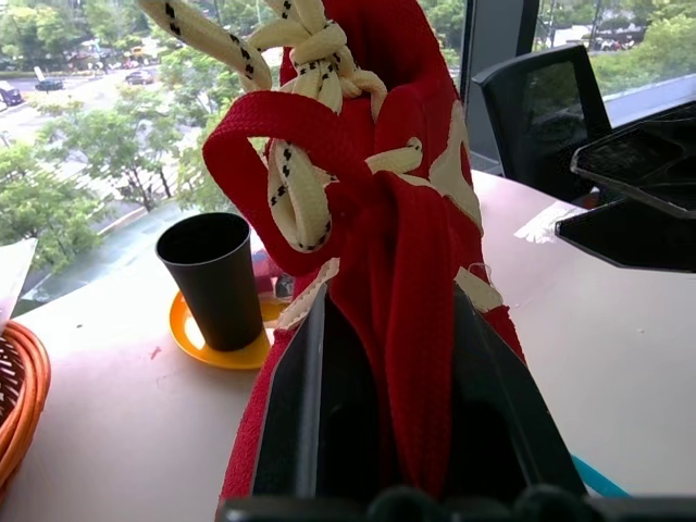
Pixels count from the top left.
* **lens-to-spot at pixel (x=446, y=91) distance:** 12.0 centimetres.
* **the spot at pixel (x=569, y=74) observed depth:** 102.9 centimetres.
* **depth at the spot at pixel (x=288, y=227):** 8.6 centimetres.
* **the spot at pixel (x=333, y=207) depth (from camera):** 8.1 centimetres.
